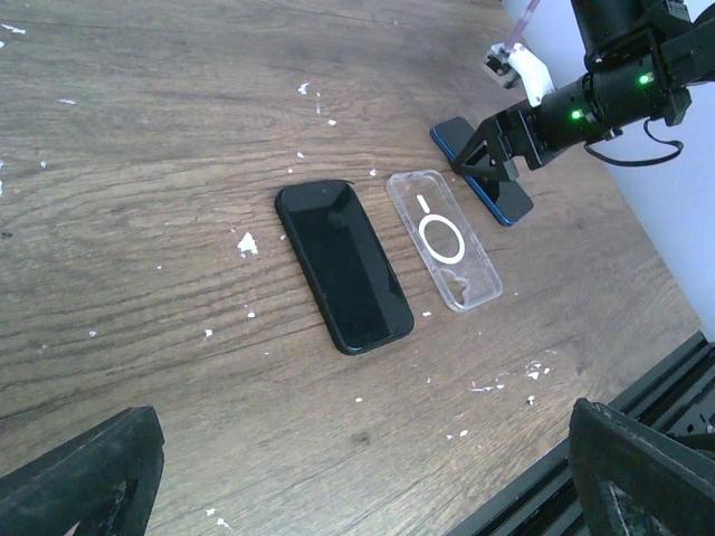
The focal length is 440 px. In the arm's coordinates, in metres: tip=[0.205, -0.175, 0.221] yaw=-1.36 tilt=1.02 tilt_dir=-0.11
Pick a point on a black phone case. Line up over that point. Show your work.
Black phone case: at (341, 345)
Spot straight below the gripper: (204, 483)
Gap right in the picture ≈ 0.084 m
Gap up in the picture ≈ 0.098 m
Picture right, in the arm's axes = (cos(yaw), sin(yaw)) = (cos(-1.36), sin(-1.36)) = (0.209, -0.978)
Picture up, in the arm's axes = (-sin(yaw), cos(yaw)) = (0.978, 0.209)
Move = gap right · picture right + gap up · picture up = 0.084 · (0.209, -0.978) + 0.098 · (0.978, 0.209) = (0.113, -0.062) m
Goal = tip + move = (0.205, -0.175) + (0.113, -0.062) = (0.318, -0.237) m
Distance to move = √(0.113² + (-0.062)²) = 0.129 m
Lined up before the move (within 0.02 m)? 0.129 ≥ 0.02, so no
